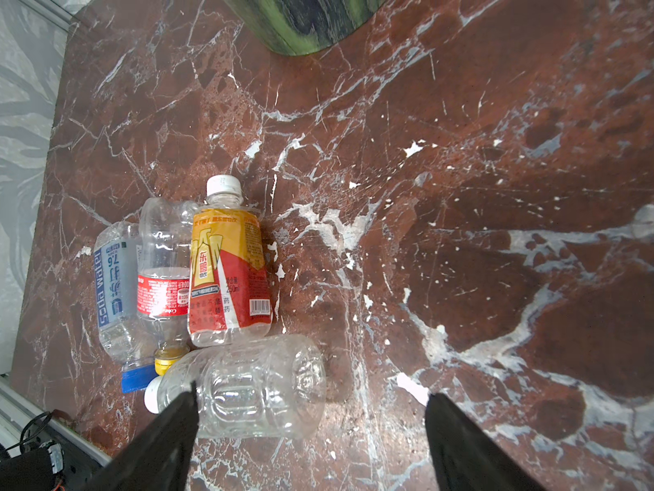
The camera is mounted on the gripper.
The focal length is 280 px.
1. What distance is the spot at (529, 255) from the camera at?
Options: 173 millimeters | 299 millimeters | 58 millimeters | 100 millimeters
173 millimeters
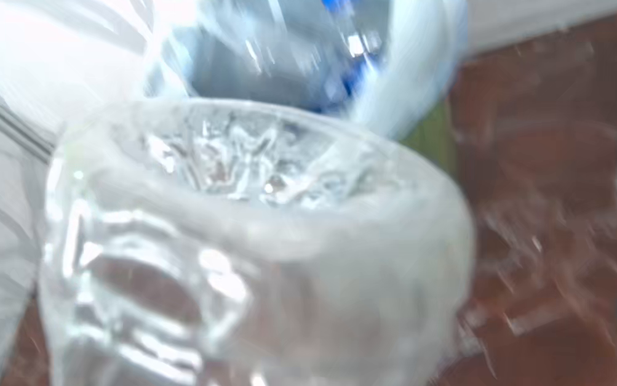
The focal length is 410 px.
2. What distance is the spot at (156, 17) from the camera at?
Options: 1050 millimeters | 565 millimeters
565 millimeters
